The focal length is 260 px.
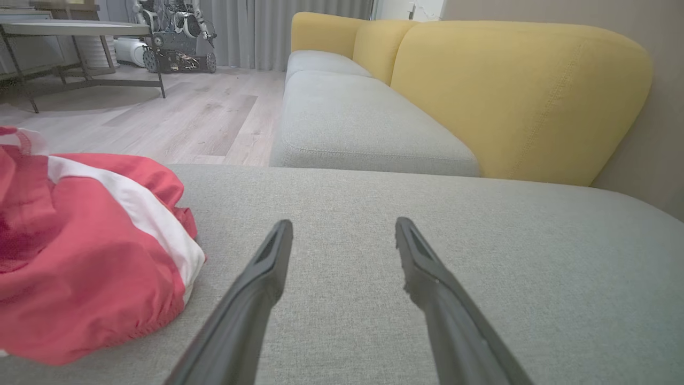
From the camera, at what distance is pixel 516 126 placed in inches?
25.73

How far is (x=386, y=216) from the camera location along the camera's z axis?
0.340 metres

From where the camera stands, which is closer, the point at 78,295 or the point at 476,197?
the point at 78,295

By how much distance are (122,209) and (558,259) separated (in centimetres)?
44.6

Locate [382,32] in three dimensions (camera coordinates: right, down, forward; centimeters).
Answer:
(26.5, -113.5, 170.4)

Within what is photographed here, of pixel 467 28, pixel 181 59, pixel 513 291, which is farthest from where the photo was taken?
pixel 181 59

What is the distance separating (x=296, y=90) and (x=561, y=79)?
837mm

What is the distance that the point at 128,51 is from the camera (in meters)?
2.560

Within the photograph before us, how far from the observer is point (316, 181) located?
1.359 ft

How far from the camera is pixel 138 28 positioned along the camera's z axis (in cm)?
157.8

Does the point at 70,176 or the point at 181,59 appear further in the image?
the point at 181,59

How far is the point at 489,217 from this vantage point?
36.5 centimetres

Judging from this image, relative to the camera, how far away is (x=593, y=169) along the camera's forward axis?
687mm

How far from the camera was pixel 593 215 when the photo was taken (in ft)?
1.377

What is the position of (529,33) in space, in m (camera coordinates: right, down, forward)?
(0.487, -0.444, 0.654)

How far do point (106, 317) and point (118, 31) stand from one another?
6.922ft

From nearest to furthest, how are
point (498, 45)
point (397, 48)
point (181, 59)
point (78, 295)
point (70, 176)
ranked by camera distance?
1. point (78, 295)
2. point (70, 176)
3. point (498, 45)
4. point (397, 48)
5. point (181, 59)

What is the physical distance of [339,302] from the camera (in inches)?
9.06

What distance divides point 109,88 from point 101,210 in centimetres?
253.5

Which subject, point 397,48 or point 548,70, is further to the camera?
point 397,48

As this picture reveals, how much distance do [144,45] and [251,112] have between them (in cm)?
172.6

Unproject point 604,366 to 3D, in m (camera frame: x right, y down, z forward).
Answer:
(0.225, 0.140, 0.209)
